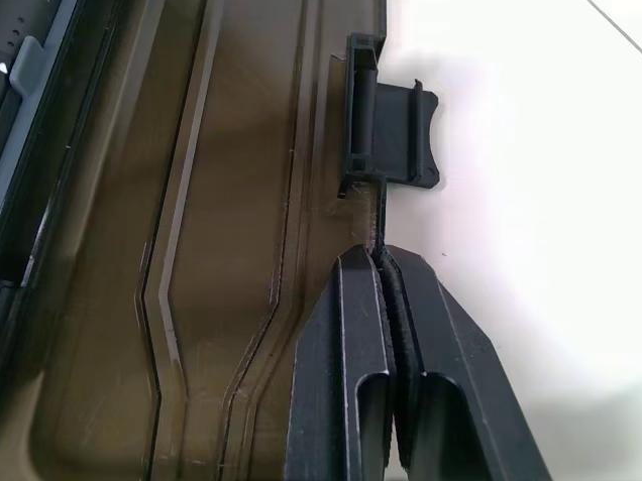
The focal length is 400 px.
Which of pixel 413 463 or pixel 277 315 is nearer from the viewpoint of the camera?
pixel 413 463

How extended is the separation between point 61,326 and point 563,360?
12.0cm

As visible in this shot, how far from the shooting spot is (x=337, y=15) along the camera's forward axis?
130 millimetres

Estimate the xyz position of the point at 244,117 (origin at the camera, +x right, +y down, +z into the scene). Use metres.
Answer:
(-0.022, -0.035, 0.114)

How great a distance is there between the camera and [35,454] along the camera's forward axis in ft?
0.258

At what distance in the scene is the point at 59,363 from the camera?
8.6cm

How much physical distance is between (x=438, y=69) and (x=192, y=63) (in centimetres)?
7.6

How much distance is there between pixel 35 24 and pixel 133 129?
3.8 cm

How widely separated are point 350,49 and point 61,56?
0.078 m

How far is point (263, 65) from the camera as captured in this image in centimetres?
12.1

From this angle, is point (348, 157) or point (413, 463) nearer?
point (413, 463)

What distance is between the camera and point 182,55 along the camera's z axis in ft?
0.390

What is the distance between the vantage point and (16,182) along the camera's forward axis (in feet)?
0.300

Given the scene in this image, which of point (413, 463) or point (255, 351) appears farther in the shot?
point (255, 351)

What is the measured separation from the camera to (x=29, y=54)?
0.100m

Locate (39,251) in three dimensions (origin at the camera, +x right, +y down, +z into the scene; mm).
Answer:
(-65, 3, 90)

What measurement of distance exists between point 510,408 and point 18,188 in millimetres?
109

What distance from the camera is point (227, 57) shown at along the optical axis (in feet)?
0.396

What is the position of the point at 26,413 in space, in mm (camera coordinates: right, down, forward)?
(-60, 36, 80)

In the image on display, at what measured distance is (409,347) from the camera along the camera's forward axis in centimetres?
6.3
